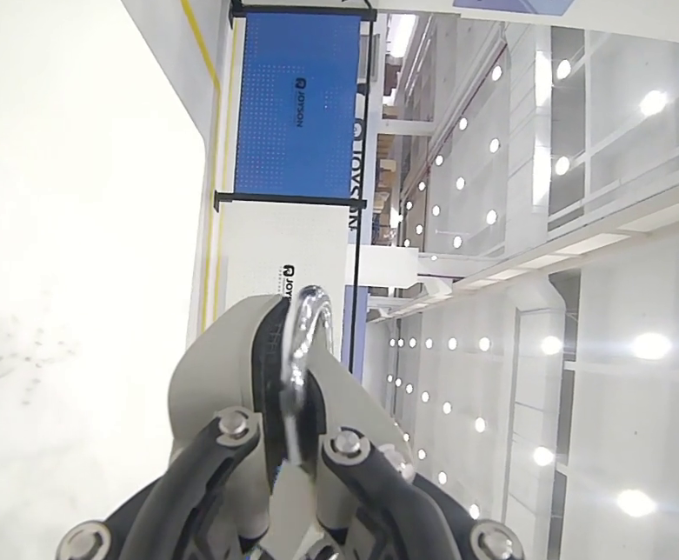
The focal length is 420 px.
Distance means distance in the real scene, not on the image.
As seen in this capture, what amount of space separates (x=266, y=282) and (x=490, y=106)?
8.10 meters

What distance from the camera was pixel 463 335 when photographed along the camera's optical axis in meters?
9.57

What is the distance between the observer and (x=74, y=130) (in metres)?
0.33

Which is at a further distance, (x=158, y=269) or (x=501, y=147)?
(x=501, y=147)

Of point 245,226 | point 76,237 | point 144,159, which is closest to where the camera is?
point 76,237

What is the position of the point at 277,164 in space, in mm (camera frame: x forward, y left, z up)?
(3342, 482, 886)

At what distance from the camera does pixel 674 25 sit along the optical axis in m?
3.43

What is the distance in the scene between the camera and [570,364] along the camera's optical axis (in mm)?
7453

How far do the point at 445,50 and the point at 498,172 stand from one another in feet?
9.73

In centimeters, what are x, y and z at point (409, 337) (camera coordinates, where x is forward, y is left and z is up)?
(1020.2, -168.3, -140.5)

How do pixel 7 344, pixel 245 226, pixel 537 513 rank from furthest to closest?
pixel 537 513 → pixel 245 226 → pixel 7 344

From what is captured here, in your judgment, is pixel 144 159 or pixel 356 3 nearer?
pixel 144 159

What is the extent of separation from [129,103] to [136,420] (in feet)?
1.21

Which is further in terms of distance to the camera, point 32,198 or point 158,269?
point 158,269

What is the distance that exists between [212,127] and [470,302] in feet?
24.89

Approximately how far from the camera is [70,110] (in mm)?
327

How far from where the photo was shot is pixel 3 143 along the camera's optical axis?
0.843 ft

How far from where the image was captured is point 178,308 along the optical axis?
0.63 meters

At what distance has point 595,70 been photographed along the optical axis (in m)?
7.50

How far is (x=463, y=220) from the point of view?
9.83 meters

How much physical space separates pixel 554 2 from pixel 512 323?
619.3 cm

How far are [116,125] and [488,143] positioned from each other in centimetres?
1004.6

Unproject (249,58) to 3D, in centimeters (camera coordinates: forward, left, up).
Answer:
(338.6, 70.4, 170.4)
